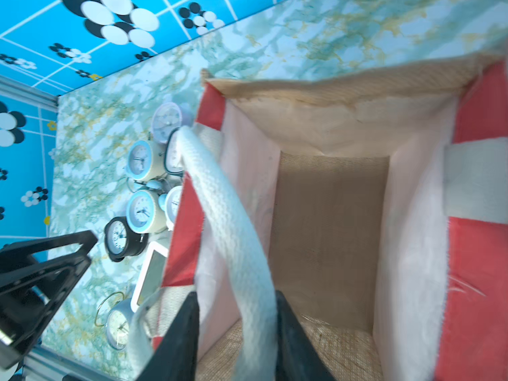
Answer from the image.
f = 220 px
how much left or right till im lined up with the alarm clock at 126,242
Left 204 mm
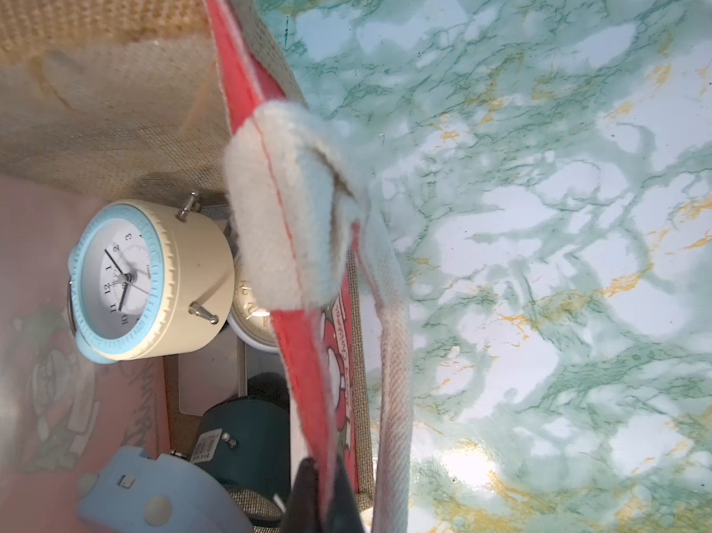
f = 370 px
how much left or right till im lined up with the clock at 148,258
Left 85 mm
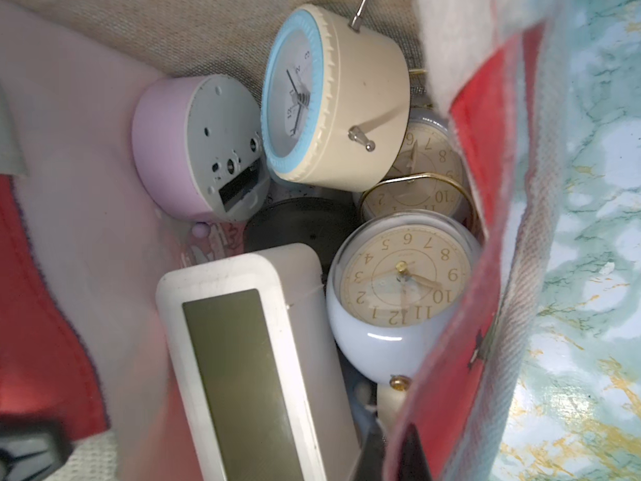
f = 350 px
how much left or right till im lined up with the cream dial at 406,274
Right 17 mm
